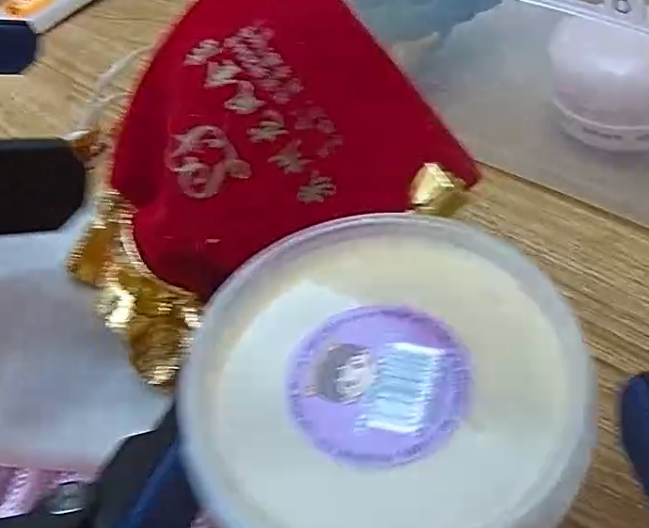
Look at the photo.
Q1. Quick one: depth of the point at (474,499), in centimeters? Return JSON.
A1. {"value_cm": 8}

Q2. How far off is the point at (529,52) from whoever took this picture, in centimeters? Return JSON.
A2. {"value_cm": 16}

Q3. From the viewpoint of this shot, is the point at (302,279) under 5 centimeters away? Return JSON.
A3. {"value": false}

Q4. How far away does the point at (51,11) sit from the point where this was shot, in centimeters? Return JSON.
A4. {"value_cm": 36}

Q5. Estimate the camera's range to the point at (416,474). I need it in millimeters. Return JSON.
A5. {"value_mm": 81}

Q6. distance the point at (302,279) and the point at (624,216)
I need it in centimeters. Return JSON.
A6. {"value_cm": 13}

